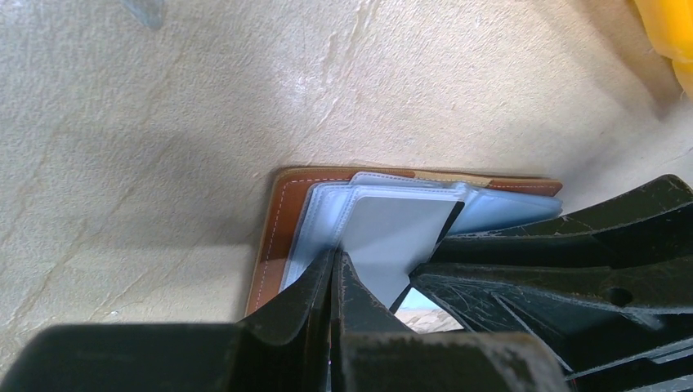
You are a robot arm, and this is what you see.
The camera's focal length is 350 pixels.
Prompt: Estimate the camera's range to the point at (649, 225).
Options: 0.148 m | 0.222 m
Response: 0.148 m

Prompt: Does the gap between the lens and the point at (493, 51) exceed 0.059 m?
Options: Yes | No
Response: Yes

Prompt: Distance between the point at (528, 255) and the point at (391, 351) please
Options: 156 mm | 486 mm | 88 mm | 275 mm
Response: 156 mm

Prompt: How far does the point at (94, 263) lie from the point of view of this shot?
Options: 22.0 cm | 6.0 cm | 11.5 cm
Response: 11.5 cm

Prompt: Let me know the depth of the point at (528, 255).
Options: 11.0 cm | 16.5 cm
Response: 16.5 cm

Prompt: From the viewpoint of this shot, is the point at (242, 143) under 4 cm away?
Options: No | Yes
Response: No

